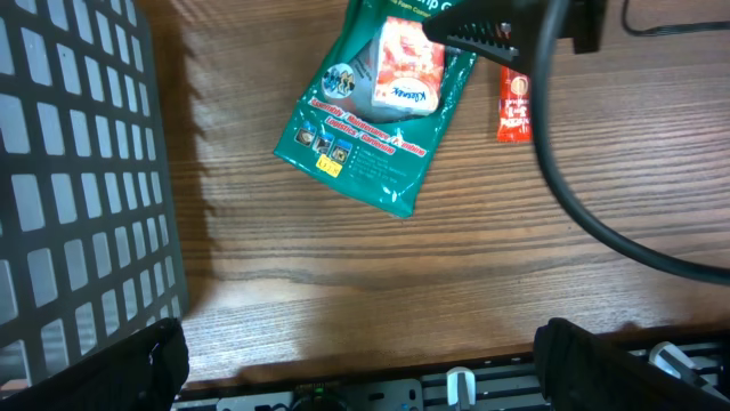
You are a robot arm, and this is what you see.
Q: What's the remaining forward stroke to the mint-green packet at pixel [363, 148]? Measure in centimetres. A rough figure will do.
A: It's 25 cm.
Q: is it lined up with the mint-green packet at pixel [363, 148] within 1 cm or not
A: no
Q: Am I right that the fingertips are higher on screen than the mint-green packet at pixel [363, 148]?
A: No.
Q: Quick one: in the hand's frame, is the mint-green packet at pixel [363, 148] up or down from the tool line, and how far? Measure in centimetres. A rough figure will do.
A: Move the gripper 3 cm down.
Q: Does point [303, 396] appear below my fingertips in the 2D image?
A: Yes.
